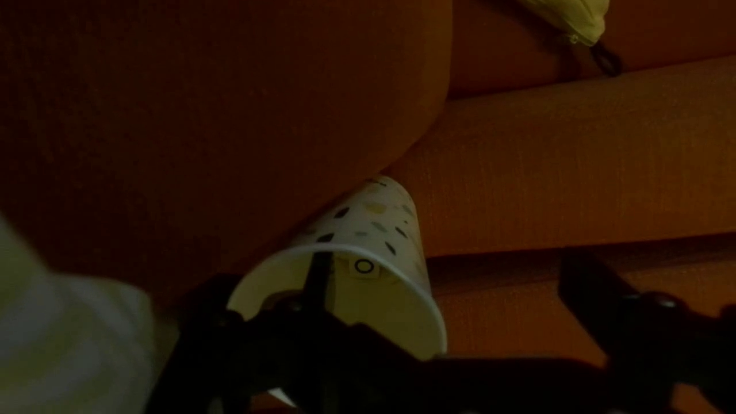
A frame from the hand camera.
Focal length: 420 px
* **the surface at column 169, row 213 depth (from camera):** 10.1 centimeters.
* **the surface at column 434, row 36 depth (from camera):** 24.5 centimeters.
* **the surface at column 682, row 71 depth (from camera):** 33.2 centimeters.
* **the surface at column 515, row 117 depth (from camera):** 25.9 centimeters.
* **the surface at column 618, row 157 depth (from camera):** 23.5 centimeters.
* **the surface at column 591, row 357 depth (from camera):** 27.4 centimeters.
